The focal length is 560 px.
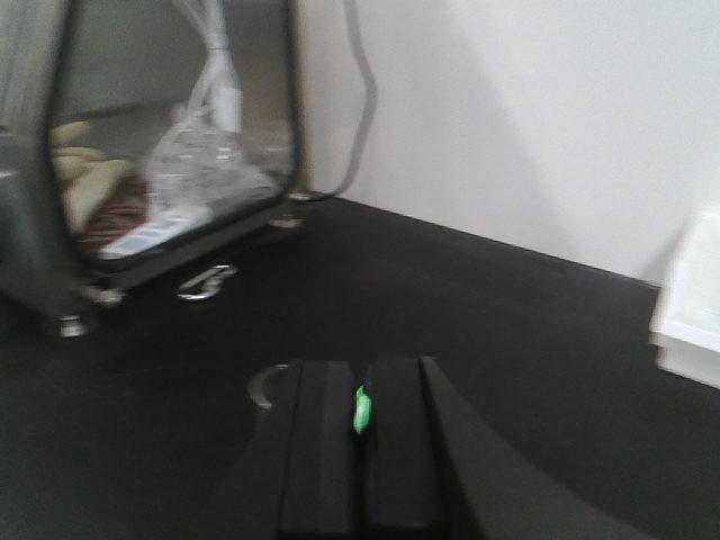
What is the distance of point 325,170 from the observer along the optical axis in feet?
3.409

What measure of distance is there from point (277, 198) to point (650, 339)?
1.755 feet

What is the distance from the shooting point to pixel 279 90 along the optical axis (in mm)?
823

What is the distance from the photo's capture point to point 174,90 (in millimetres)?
712

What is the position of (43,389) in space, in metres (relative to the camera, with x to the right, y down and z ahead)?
(-0.311, 0.133, 0.546)

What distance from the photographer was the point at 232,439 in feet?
1.617

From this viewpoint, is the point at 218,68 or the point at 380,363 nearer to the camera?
the point at 380,363

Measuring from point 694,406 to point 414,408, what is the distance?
1.823 feet

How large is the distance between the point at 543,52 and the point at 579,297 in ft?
1.079

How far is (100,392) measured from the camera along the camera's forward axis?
54.6cm

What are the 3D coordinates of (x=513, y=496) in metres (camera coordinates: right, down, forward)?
(0.019, 0.031, 0.071)

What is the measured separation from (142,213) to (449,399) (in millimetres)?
708

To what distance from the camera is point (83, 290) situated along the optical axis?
0.602m

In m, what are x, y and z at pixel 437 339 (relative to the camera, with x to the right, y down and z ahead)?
(0.083, 0.098, 0.637)

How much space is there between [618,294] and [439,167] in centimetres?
32.8

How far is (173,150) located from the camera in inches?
28.86

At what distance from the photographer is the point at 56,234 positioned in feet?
1.851

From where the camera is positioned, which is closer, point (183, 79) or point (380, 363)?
point (380, 363)

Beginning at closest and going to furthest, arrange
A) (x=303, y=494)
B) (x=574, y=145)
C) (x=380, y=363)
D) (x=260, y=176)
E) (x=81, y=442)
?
(x=303, y=494) → (x=380, y=363) → (x=81, y=442) → (x=574, y=145) → (x=260, y=176)

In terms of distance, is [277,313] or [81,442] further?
[277,313]

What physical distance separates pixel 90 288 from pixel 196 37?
342mm

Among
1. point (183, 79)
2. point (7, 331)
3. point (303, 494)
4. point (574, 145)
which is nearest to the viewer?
point (303, 494)

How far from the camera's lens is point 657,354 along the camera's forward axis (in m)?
0.619
